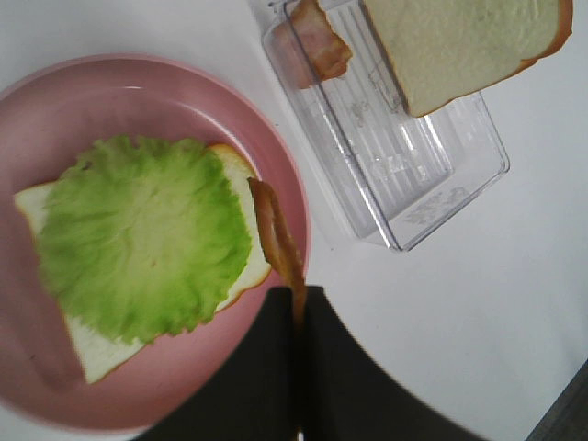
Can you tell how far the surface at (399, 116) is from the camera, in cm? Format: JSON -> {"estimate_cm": 37.9}
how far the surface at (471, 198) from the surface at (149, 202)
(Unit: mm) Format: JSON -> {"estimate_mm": 229}
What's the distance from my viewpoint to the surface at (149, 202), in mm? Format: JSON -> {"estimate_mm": 260}
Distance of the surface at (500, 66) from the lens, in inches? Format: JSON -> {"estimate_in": 12.1}
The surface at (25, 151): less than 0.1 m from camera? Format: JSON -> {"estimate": false}
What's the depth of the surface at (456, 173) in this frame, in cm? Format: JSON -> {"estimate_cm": 40.2}
